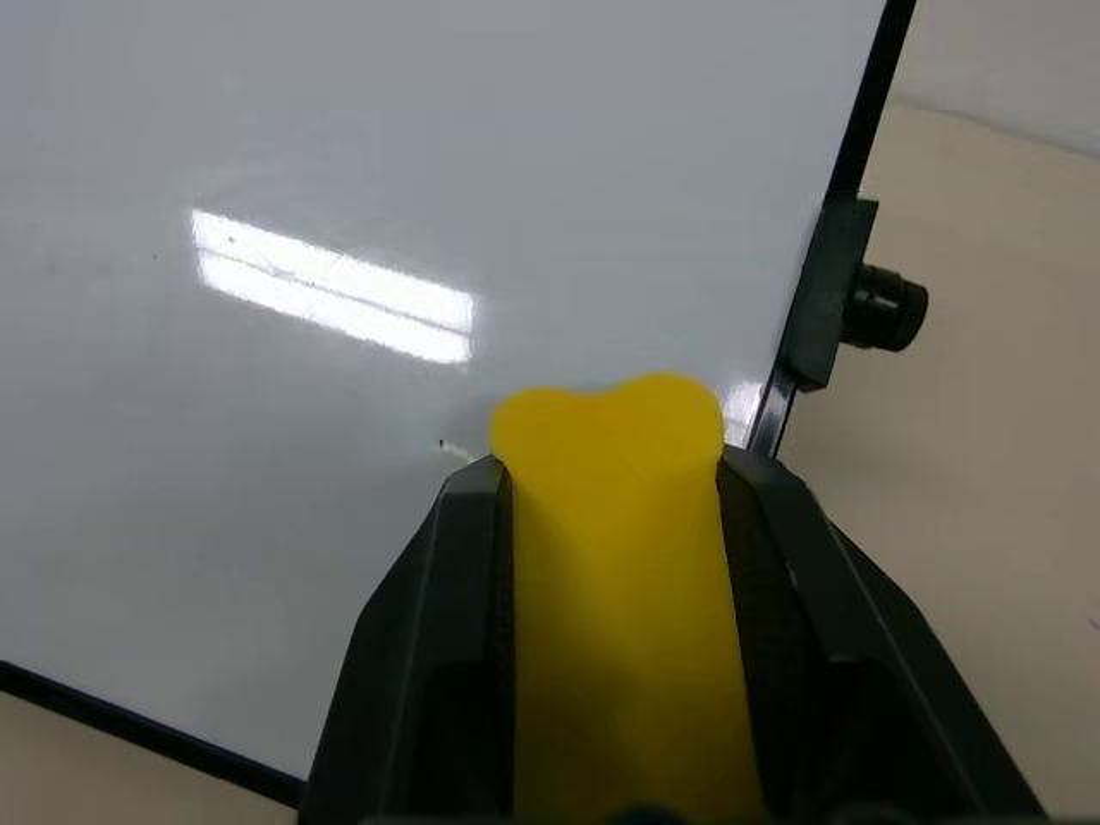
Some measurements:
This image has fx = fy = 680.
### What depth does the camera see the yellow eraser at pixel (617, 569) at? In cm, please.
8.9

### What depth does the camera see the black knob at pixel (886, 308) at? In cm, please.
12.0

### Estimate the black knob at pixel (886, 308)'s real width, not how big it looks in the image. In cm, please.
1.4

